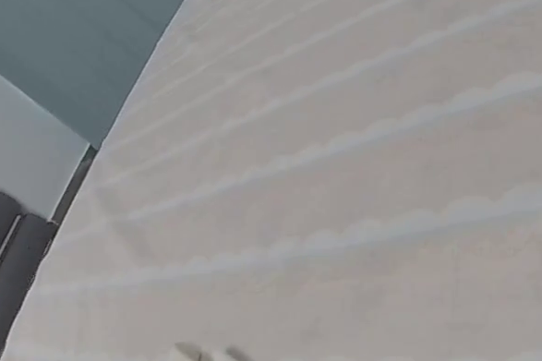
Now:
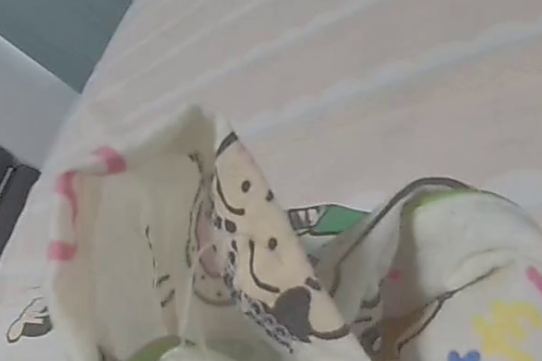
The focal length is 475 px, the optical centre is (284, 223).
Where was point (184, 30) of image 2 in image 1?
[185, 128]
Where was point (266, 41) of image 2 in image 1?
[259, 164]
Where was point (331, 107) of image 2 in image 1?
[313, 257]
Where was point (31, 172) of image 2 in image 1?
[39, 222]
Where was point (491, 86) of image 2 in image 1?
[452, 265]
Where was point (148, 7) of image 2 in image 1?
[152, 89]
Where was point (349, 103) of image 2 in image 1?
[328, 257]
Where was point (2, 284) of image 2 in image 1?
out of view
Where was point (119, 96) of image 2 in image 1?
[123, 187]
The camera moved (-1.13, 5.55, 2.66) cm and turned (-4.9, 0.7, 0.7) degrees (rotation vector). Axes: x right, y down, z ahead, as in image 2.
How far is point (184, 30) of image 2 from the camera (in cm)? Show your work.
Same point in image 1: (185, 128)
Lens distortion: too large to triangulate
Depth ≈ 47.0 cm
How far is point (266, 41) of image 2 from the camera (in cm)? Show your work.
Same point in image 1: (259, 164)
Lens distortion: too large to triangulate
Depth ≈ 32.9 cm
